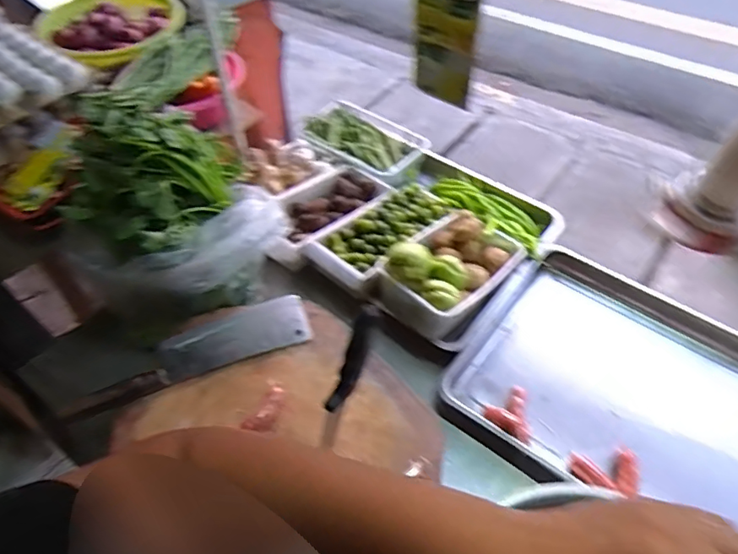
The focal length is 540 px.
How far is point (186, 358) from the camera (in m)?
0.79
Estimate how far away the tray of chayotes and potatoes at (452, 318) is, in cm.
91.2
